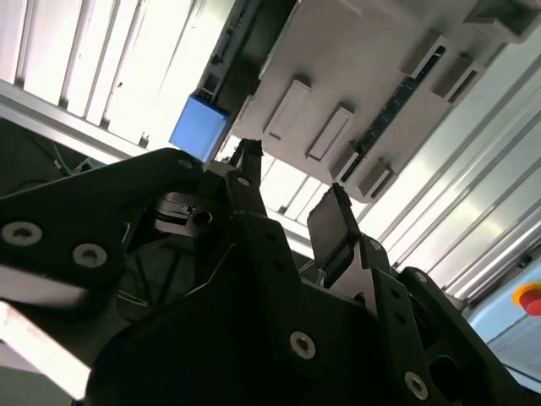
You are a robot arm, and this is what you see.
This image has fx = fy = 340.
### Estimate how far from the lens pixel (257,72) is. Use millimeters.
151 mm

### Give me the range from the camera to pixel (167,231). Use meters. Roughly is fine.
0.10 m

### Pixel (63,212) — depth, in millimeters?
69 mm

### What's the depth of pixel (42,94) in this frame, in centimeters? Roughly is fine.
31 cm

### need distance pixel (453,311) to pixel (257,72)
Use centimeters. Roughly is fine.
12 cm

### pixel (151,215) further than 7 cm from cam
Yes

